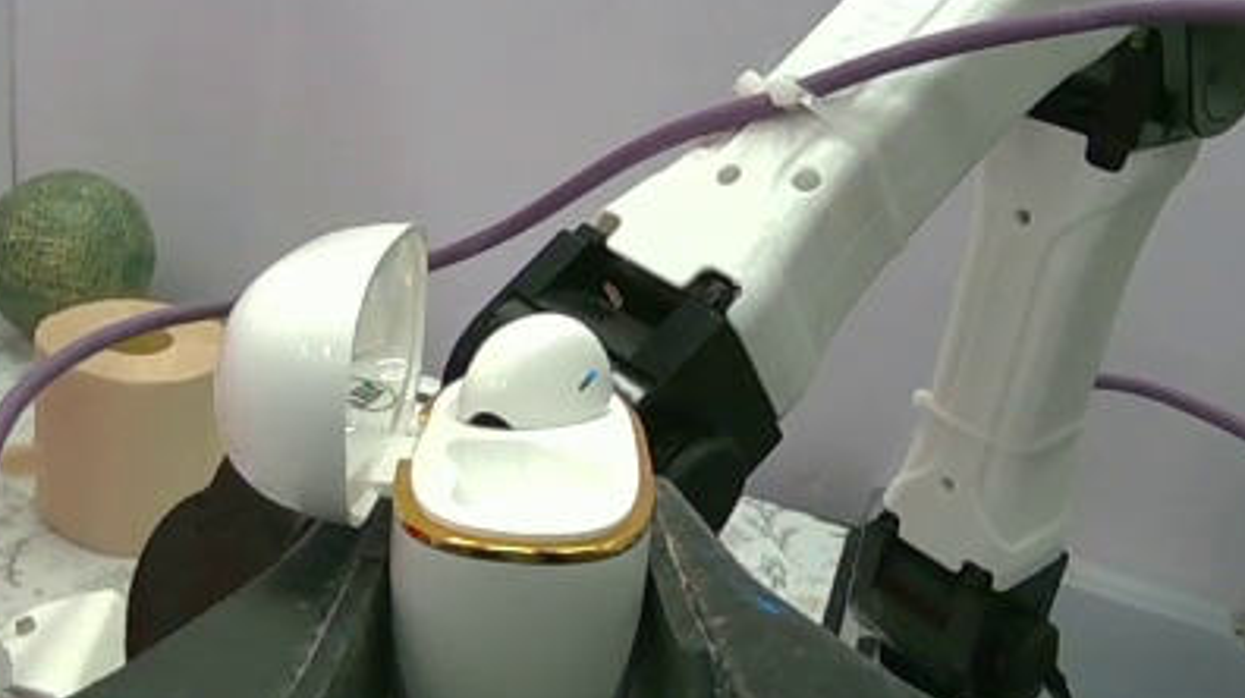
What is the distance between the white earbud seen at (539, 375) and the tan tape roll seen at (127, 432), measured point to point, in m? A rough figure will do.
about 0.56 m

